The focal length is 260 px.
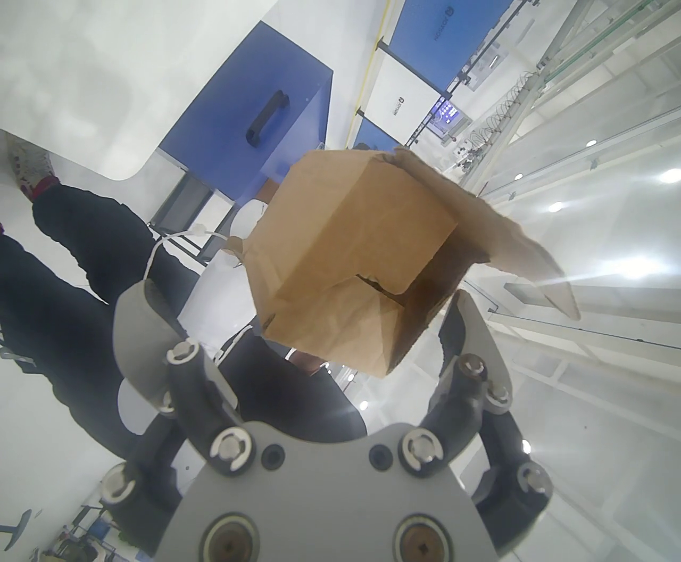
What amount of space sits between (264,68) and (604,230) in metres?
5.638

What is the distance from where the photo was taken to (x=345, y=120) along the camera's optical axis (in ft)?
13.804

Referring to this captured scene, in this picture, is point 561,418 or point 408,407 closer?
point 561,418

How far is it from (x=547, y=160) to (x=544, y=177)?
420 mm

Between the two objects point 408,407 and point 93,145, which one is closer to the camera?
point 93,145

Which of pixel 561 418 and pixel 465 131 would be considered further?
pixel 465 131

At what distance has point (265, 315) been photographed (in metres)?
0.096

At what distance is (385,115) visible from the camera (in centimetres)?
423.6

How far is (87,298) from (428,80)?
13.703ft

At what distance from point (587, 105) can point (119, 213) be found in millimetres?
6844

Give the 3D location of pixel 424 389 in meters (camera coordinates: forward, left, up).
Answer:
(6.173, -2.293, -2.642)

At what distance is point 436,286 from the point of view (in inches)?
4.90

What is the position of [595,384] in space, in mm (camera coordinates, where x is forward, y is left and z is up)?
(4298, -4847, -1892)

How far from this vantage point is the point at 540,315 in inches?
213.63

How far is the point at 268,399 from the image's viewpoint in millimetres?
661

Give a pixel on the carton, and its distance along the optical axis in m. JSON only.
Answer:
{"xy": [347, 249], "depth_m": 0.092}

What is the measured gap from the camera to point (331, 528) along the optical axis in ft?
0.157

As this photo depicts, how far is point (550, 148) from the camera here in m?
4.592
